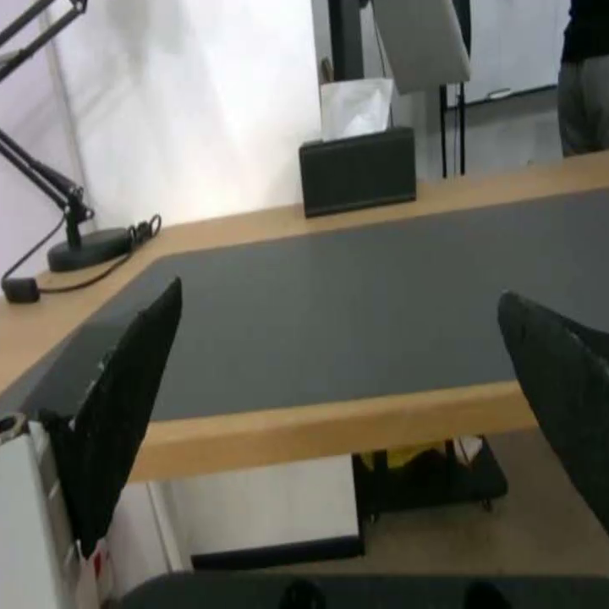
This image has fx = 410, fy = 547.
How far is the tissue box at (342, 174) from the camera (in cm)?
68.7
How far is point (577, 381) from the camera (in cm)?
9.3
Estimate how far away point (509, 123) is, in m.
2.726
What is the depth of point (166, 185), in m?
0.870
